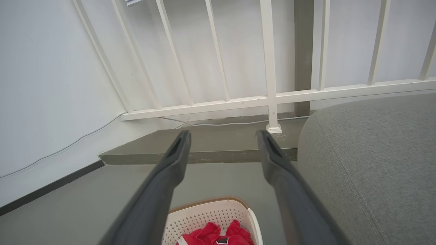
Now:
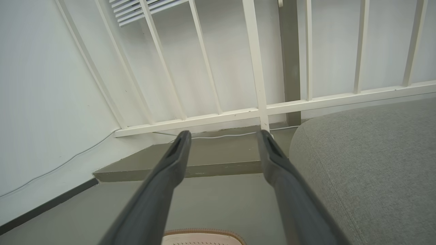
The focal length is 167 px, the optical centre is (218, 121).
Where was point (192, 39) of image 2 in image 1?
[203, 22]
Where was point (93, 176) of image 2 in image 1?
[99, 158]
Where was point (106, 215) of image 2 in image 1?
[112, 196]
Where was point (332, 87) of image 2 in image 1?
[345, 78]
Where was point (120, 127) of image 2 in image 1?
[126, 111]
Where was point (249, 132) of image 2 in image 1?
[256, 121]
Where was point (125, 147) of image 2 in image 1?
[130, 130]
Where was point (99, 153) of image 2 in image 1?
[105, 136]
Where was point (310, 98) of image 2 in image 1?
[321, 87]
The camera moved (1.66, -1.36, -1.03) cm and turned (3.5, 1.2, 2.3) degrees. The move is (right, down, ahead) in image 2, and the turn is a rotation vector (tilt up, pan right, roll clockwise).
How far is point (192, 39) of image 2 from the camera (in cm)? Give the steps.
In image 1: (203, 22)
Lens distortion: small
Without the rotation = (203, 22) rotated by (-3.5, -1.2, -2.3) degrees = (196, 36)
Shift in x = 196 - 192 = 4 px, too small to triangulate
Depth ≈ 91.6 cm
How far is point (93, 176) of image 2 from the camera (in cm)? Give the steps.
In image 1: (99, 158)
Lens distortion: small
Without the rotation = (99, 158) rotated by (-3.5, -1.2, -2.3) degrees = (93, 175)
Shift in y = 175 - 176 = -1 px, too small to triangulate
Depth ≈ 97.6 cm
